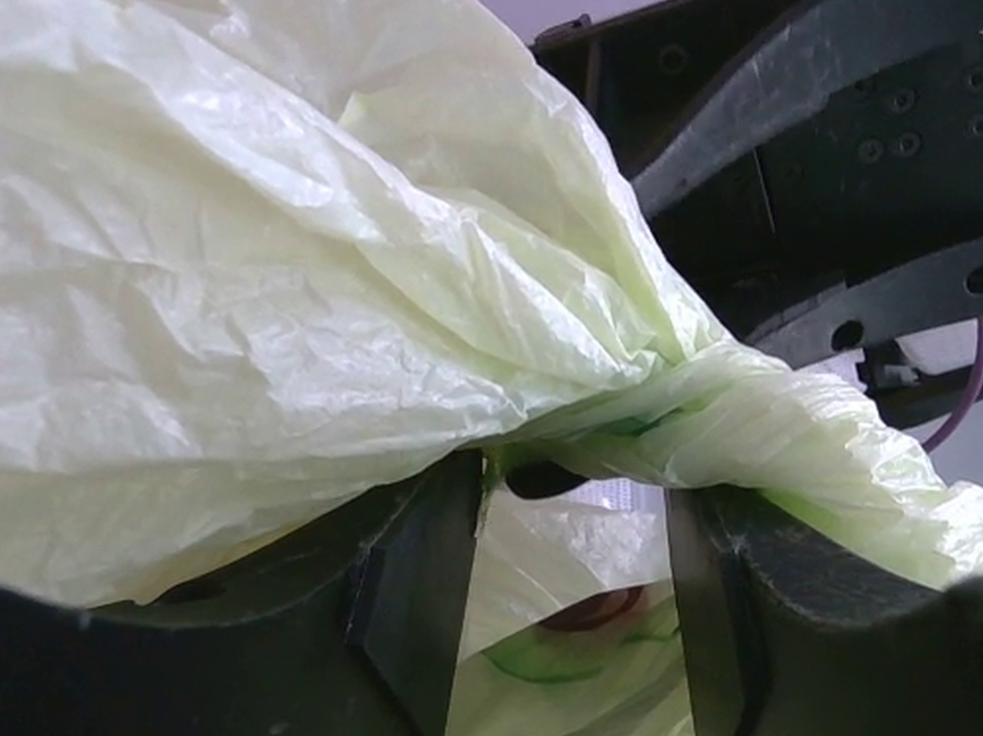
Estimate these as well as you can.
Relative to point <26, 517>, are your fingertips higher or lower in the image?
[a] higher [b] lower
[a] higher
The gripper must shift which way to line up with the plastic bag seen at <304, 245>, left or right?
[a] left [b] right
[a] left
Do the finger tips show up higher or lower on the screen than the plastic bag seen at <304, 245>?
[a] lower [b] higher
[a] lower
